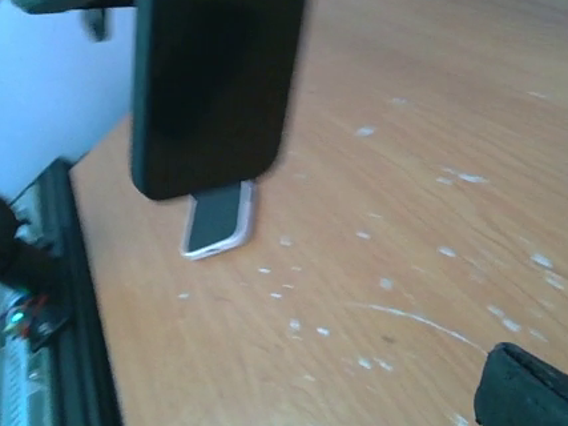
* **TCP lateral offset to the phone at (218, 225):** 0.010 m to the left.
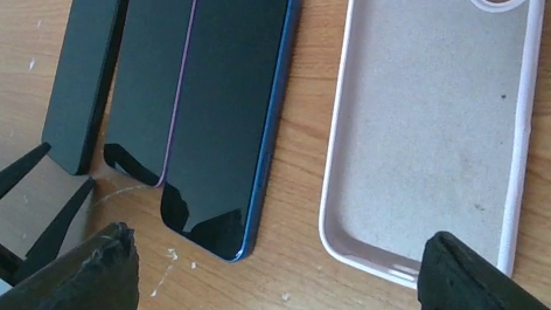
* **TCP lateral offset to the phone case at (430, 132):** 0.058 m to the right.
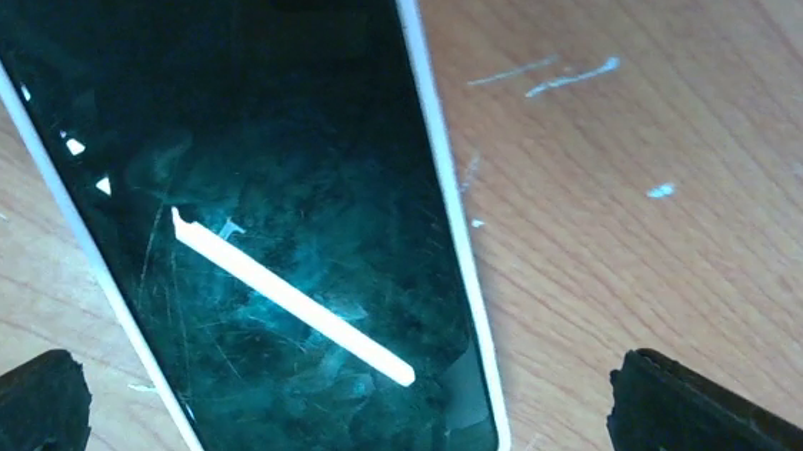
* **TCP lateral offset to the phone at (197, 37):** 0.027 m to the left.
